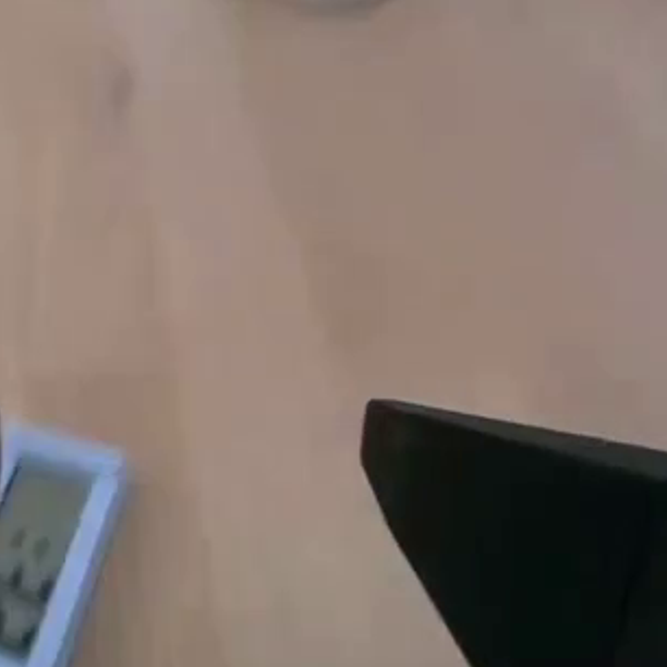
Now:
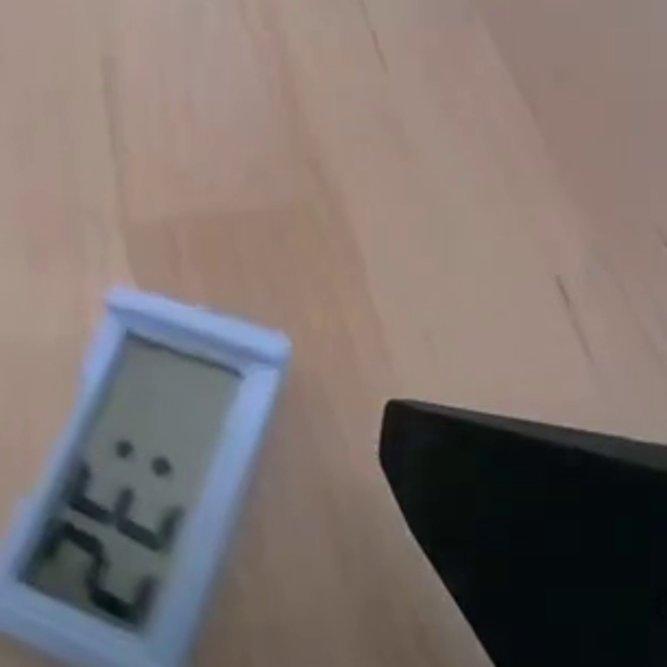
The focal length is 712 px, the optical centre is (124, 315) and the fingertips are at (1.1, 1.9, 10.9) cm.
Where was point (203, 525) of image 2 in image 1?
[66, 590]
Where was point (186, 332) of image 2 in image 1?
[57, 454]
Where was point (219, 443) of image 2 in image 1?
[77, 531]
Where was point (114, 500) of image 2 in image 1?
[11, 574]
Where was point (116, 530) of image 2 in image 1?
[12, 595]
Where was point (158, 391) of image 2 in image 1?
[38, 498]
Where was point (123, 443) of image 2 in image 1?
[17, 535]
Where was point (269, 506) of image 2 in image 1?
[117, 580]
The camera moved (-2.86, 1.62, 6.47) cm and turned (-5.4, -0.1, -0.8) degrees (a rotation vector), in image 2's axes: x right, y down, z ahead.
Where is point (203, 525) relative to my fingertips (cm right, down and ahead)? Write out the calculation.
Match in image 1: (66, 590)
Lens distortion: small
Without the rotation = (66, 590) rotated by (5.4, 0.1, 0.8) degrees = (66, 515)
Disparity in x = 66 - 203 = -137 px
Pixels from centre = 66 - 124 = -58 px
Depth = (focal length × move right - pixels from centre × move ahead) / disparity = (712 × (-2.86) - (-58) × 6.47) / (-137) = (-2036.32 - (-375.26)) / (-137) = -1661.06 / (-137) = 12.1 cm
Right of the camera = (x - centre x) × depth / focal length = (203 - 124) × 12.1 / 712 = 1.3 cm
Down from the camera = (y - centre y) × depth / focal length = (525 - 315) × 12.1 / 712 = 3.6 cm
Offset = (right, down, depth) - fingertips = (1.3, 3.6, 12.1) - (1.1, 1.9, 10.9) = (0.2, 1.7, 1.2) cm
Would closing now pinch that exact spot? no
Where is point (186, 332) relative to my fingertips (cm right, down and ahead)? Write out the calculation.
Match in image 1: (57, 454)
Lens distortion: small
Without the rotation = (57, 454) rotated by (5.4, 0.1, 0.8) degrees = (58, 384)
Disparity in x = 58 - 186 = -128 px
Pixels from centre = 58 - 124 = -66 px
Depth = (focal length × move right - pixels from centre × move ahead) / disparity = (712 × (-2.86) - (-66) × 6.47) / (-128) = (-2036.32 - (-427.02)) / (-128) = -1609.3 / (-128) = 12.6 cm
Right of the camera = (x - centre x) × depth / focal length = (186 - 124) × 12.6 / 712 = 1.1 cm
Down from the camera = (y - centre y) × depth / focal length = (332 - 315) × 12.6 / 712 = 0.3 cm
Offset = (right, down, depth) - fingertips = (1.1, 0.3, 12.6) - (1.1, 1.9, 10.9) = (0.0, -1.6, 1.7) cm
Would closing now pinch that exact spot? no
